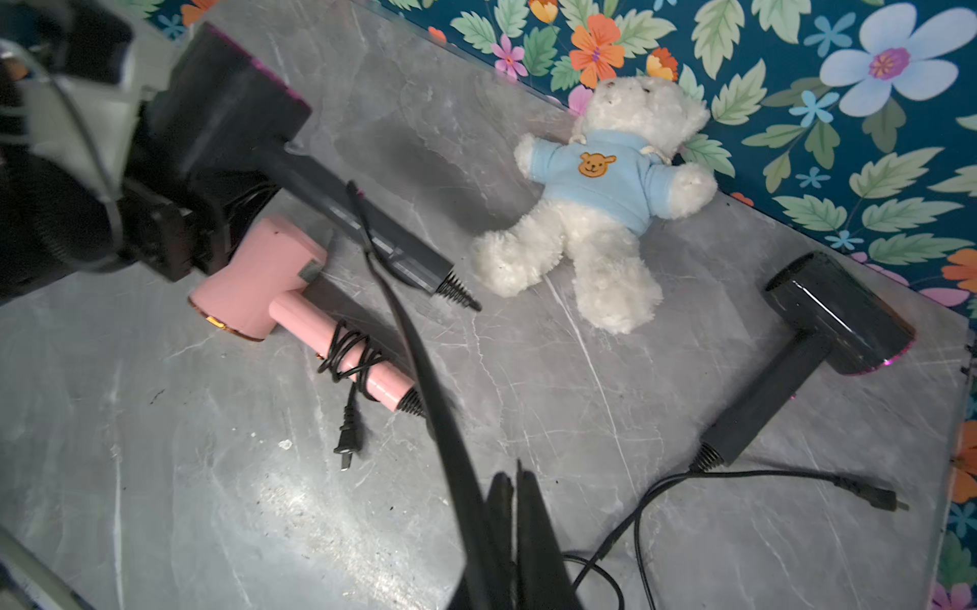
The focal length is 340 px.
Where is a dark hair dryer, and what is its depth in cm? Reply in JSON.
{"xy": [853, 333], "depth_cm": 33.7}
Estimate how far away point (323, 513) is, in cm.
34.6
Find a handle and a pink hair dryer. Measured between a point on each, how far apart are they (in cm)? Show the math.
Handle: pixel (758, 403), depth ~ 35.3 cm
Pink hair dryer: pixel (249, 297), depth ~ 33.9 cm
Offset across the image ~ 52.5 cm
Depth offset = 35.3 - 33.9 = 1.4 cm
Total distance = sqrt(offset across the image**2 + depth offset**2) = sqrt(52.5**2 + 1.4**2) = 52.5 cm
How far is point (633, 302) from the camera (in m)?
0.280
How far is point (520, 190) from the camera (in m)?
0.454
